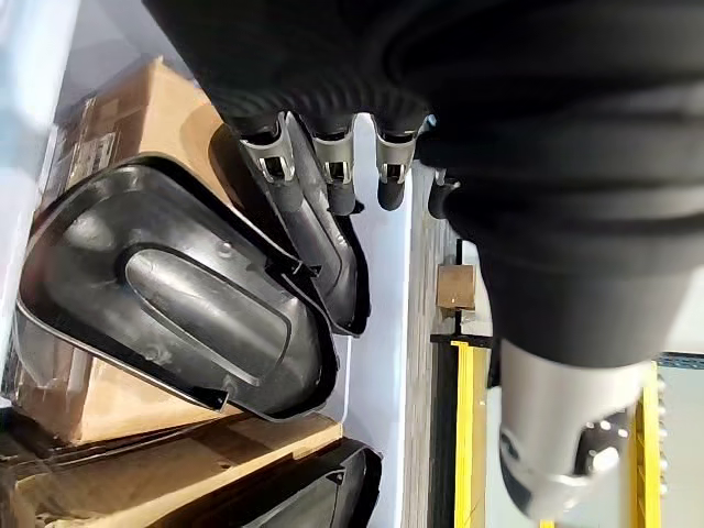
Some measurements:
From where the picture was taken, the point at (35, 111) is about 0.15 m away.
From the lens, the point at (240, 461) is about 0.27 m away.
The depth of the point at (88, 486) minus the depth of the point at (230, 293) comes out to -0.10 m.
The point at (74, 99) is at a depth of 0.35 m.
